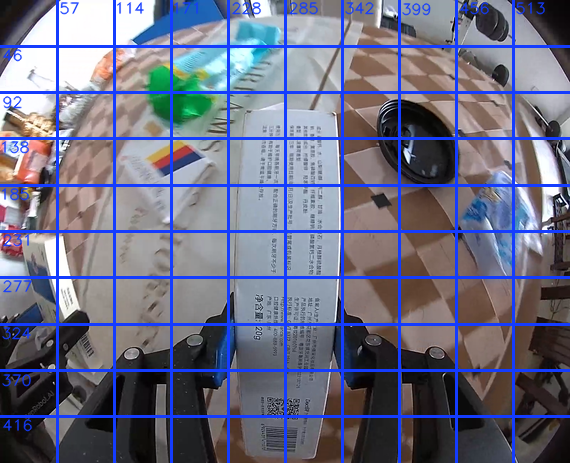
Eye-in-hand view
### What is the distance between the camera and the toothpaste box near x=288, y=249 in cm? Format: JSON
{"answer_cm": 9.0}

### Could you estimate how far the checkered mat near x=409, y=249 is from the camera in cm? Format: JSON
{"answer_cm": 14.6}

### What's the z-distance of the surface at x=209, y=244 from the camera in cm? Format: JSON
{"answer_cm": 17.1}

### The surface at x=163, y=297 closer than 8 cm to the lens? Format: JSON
{"answer": false}

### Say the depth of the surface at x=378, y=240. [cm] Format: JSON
{"answer_cm": 15.1}

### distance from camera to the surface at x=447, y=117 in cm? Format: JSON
{"answer_cm": 15.4}

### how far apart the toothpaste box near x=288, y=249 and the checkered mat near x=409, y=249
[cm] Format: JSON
{"answer_cm": 10.9}

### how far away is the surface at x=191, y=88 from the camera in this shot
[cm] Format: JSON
{"answer_cm": 16.4}

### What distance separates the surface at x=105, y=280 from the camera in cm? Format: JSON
{"answer_cm": 18.5}

